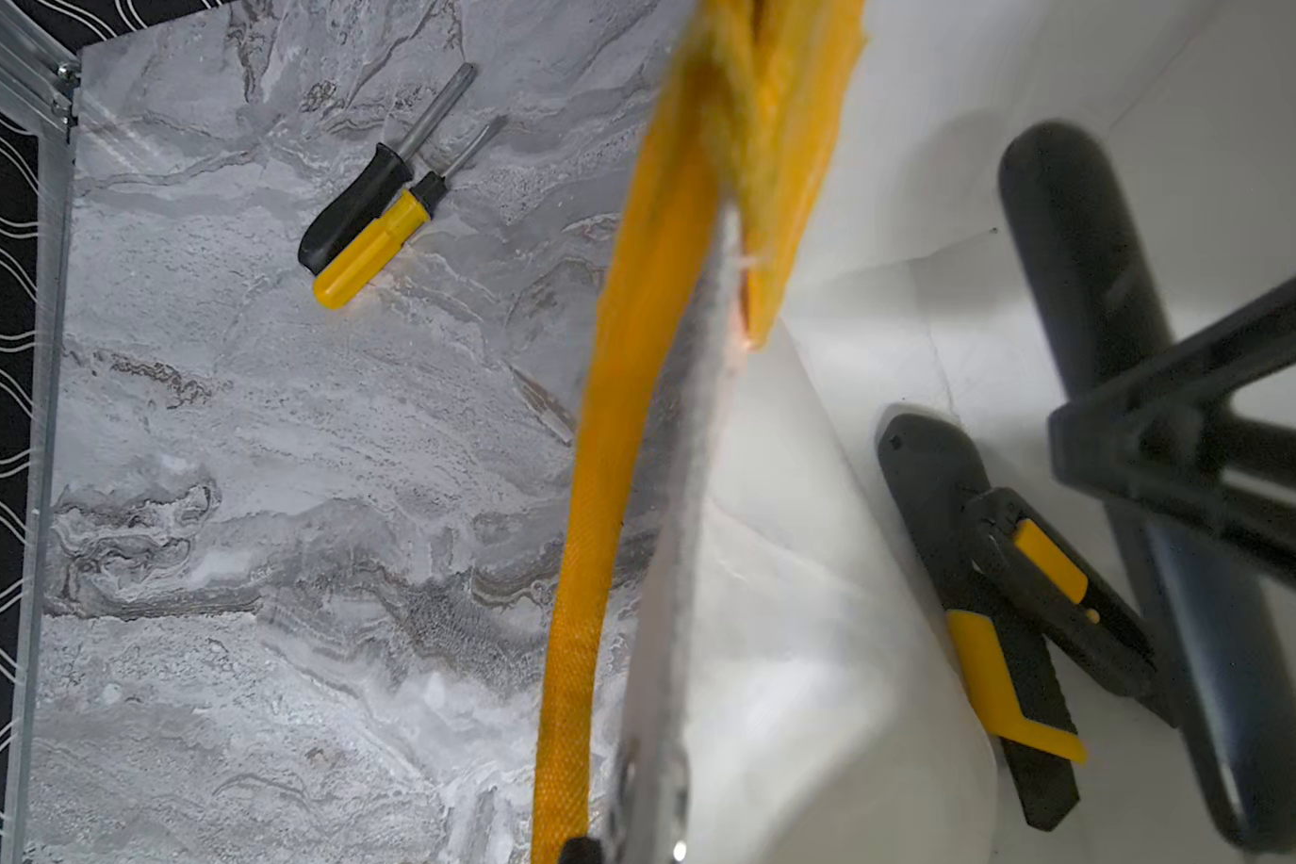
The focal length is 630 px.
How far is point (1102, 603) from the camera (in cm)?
23.7
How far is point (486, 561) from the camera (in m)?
0.31
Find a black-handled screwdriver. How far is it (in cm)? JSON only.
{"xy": [385, 175], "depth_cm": 34.5}
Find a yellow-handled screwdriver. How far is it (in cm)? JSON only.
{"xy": [378, 241], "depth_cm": 34.1}
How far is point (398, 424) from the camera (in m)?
0.33
